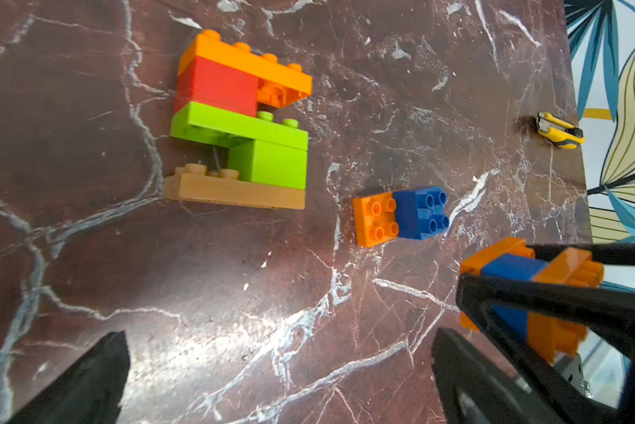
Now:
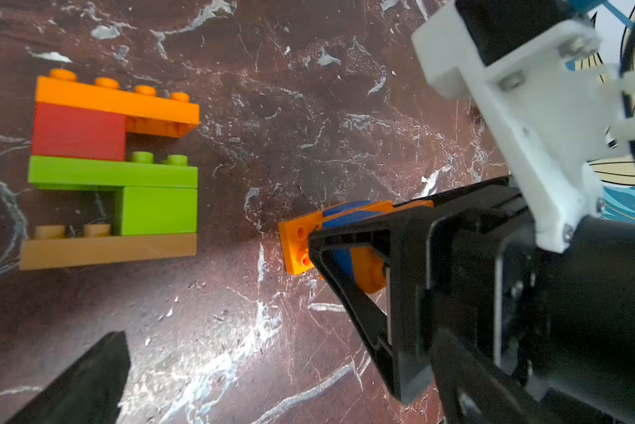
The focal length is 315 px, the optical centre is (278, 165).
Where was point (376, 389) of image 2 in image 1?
[425, 370]
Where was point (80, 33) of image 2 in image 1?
[209, 4]
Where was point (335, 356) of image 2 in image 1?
[392, 331]
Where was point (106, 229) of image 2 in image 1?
[236, 174]
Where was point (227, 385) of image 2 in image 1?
[305, 339]
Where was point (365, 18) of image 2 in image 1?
[433, 19]
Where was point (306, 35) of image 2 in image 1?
[383, 29]
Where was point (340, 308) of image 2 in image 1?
[399, 288]
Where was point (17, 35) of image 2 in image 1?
[163, 0]
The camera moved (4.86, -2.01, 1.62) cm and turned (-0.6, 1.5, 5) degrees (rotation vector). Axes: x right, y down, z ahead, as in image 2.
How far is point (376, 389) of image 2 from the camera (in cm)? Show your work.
Same point in image 1: (425, 370)
Lens distortion: small, but non-square pixels can throw off triangulation
Estimated depth: about 24.1 cm
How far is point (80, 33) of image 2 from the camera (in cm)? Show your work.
Same point in image 1: (209, 4)
Lens distortion: small, but non-square pixels can throw off triangulation
Estimated depth: about 15.8 cm
